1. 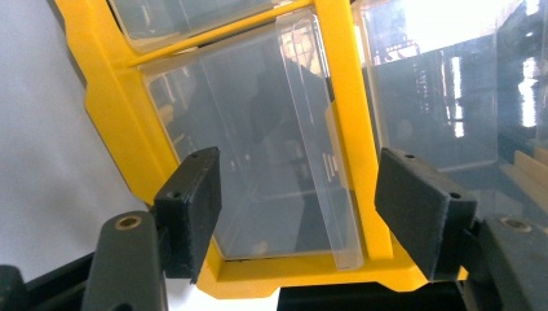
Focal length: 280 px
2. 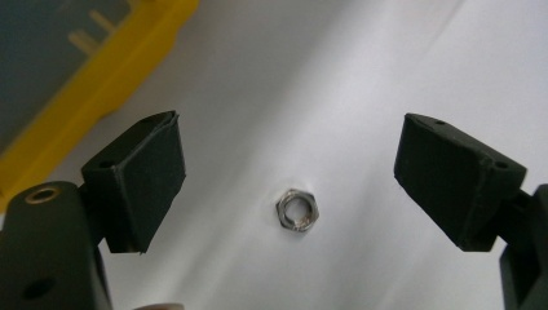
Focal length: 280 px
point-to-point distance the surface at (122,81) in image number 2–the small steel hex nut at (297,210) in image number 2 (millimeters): 119
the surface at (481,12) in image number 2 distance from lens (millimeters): 171
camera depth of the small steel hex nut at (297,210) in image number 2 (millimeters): 158
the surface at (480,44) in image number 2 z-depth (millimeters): 169
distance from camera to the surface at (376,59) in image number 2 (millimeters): 167
